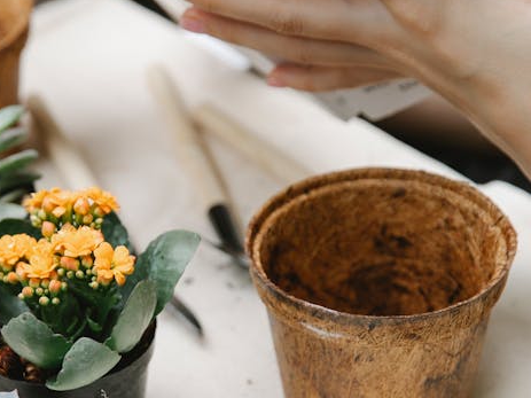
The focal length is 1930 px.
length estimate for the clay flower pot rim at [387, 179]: 4.7 inches
